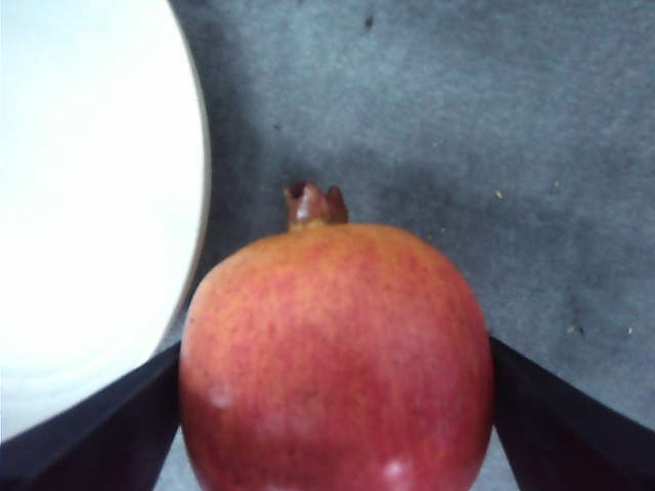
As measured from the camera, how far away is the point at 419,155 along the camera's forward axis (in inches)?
5.71

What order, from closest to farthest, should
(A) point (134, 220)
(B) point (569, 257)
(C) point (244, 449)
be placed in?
(C) point (244, 449)
(B) point (569, 257)
(A) point (134, 220)

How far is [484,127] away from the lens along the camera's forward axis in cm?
14.0

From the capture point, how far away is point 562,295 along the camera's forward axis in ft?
0.458

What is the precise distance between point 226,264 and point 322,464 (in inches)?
1.87

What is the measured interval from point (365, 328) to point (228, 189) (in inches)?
3.62

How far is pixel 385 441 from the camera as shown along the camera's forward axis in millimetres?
83

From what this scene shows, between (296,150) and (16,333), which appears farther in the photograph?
(16,333)

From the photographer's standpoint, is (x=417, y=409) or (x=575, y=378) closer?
(x=417, y=409)

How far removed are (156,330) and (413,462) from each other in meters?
0.098

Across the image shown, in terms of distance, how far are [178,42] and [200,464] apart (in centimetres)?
11.4

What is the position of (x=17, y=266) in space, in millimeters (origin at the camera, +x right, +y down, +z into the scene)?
(-123, 9, 179)

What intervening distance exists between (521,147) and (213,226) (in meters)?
0.104

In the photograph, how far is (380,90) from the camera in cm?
14.6

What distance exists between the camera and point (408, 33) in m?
0.143

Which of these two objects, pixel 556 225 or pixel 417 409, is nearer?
pixel 417 409

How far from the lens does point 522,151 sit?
139mm

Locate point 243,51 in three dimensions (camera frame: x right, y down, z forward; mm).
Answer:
(-31, -64, 155)

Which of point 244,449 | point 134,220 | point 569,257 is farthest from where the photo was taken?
point 134,220

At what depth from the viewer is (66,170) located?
171 millimetres

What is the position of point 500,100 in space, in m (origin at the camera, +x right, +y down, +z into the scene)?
(0.049, -0.043, 0.139)

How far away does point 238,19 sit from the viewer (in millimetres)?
155

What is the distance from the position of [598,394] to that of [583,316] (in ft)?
0.079
